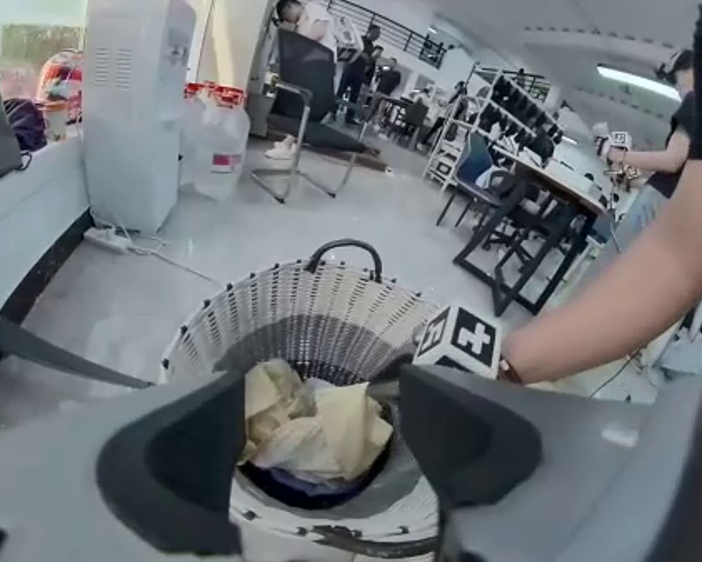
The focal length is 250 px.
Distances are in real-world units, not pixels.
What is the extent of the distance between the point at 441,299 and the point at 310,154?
208.6cm

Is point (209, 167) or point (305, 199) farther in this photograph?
point (305, 199)

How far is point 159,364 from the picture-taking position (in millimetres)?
543

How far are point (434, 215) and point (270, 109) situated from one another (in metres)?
1.75

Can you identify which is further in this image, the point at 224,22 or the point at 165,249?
the point at 224,22

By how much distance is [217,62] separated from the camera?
1.37m

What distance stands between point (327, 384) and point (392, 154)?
12.103 feet

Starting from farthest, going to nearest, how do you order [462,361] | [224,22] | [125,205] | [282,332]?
[224,22] → [125,205] → [282,332] → [462,361]

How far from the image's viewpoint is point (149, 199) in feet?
2.35

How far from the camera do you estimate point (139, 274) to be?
0.68 metres

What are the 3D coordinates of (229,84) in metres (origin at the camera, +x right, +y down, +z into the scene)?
(-0.950, -1.573, 1.513)

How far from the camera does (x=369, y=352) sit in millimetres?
556

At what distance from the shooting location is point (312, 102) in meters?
1.37

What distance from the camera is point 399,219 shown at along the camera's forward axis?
1.93 meters

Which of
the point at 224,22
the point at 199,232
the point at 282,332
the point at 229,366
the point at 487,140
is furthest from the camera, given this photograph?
the point at 487,140

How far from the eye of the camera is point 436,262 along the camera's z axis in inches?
63.21

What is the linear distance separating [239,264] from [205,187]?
0.58 m

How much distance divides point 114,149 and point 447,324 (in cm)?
103.9

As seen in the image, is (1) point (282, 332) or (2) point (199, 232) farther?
(2) point (199, 232)

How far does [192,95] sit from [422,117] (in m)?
3.98

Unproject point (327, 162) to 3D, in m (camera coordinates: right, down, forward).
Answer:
(-0.226, -1.235, 2.446)

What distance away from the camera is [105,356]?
18.70 inches

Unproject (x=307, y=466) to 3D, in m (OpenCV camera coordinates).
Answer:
(-0.072, 0.354, 0.429)
